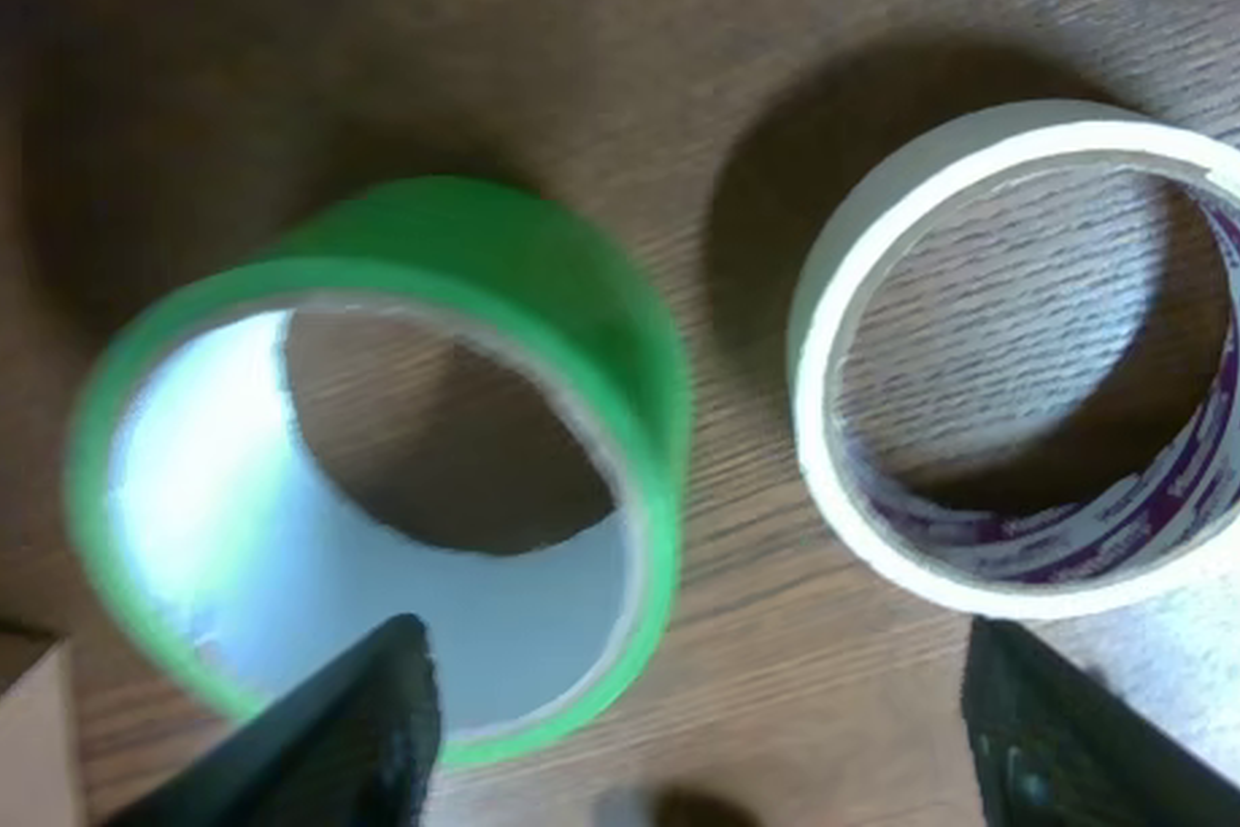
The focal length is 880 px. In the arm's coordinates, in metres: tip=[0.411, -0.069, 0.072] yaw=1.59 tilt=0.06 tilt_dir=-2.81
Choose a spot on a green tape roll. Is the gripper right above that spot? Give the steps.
Green tape roll: pixel (247, 571)
Spot straight below the gripper: (714, 360)
Offset right in the image ≈ -0.082 m
Offset up in the image ≈ -0.027 m
Image right, in the arm's axes = (cos(yaw), sin(yaw)) = (cos(1.59), sin(1.59)) = (-0.019, 1.000)
Image up, in the arm's axes = (-sin(yaw), cos(yaw)) = (-1.000, -0.019)
Move = offset right × image right + offset up × image up = -0.082 × (-0.019, 1.000) + (-0.027) × (-1.000, -0.019) = (0.029, -0.081) m
New position = tip + move = (0.411, -0.069) + (0.029, -0.081) = (0.440, -0.150) m
Distance to move = √(0.029² + (-0.081)²) = 0.086 m
Lined up (within 0.02 m)? 0.086 ≥ 0.02, so no
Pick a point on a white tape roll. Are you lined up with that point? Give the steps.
White tape roll: pixel (1065, 560)
Spot straight below the gripper: (714, 360)
Offset right in the image ≈ 0.067 m
Offset up in the image ≈ -0.033 m
Image right, in the arm's axes = (cos(yaw), sin(yaw)) = (cos(1.59), sin(1.59)) = (-0.019, 1.000)
Image up, in the arm's axes = (-sin(yaw), cos(yaw)) = (-1.000, -0.019)
Move = offset right × image right + offset up × image up = 0.067 × (-0.019, 1.000) + (-0.033) × (-1.000, -0.019) = (0.032, 0.068) m
New position = tip + move = (0.411, -0.069) + (0.032, 0.068) = (0.443, -0.001) m
Distance to move = √(0.032² + 0.068²) = 0.075 m
Lined up (within 0.02 m)? 0.075 ≥ 0.02, so no
